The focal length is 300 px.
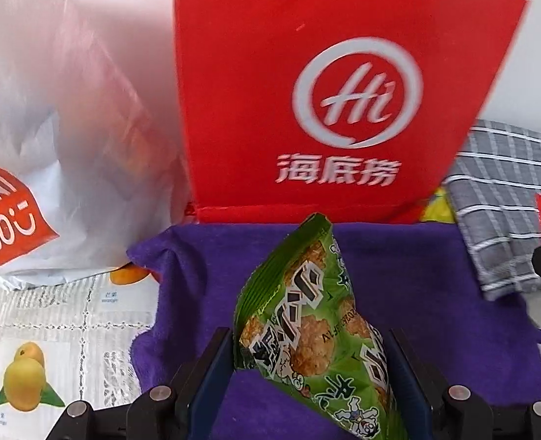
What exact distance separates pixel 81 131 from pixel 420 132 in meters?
0.231

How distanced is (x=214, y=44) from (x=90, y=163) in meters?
0.105

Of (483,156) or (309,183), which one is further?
(483,156)

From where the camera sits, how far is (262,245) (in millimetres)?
257

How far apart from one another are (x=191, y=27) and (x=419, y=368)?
0.182 m

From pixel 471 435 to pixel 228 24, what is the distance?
19.2cm

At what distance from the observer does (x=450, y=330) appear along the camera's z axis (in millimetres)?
227

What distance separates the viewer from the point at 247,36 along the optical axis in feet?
0.471

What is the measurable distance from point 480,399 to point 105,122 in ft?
0.764

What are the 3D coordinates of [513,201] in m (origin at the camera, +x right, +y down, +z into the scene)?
(0.291, -0.033, 0.279)

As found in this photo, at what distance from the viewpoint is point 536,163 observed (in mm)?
315

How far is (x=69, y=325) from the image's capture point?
0.214 metres

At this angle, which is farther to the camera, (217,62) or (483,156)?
(483,156)

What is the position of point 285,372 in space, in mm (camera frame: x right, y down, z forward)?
(4, 48, 86)

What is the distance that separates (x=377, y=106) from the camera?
183 mm

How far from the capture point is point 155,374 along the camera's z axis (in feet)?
0.548

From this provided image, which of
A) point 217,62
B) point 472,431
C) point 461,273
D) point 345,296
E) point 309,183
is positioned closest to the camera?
point 472,431

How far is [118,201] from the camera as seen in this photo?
0.670 ft

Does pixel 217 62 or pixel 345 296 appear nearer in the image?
pixel 345 296

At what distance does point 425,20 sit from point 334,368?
189mm

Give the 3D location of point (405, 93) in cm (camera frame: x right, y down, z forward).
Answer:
(8.6, -8.8, 17.5)

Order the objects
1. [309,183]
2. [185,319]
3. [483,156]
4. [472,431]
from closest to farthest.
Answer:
[472,431] → [185,319] → [309,183] → [483,156]

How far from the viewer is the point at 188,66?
0.153 meters
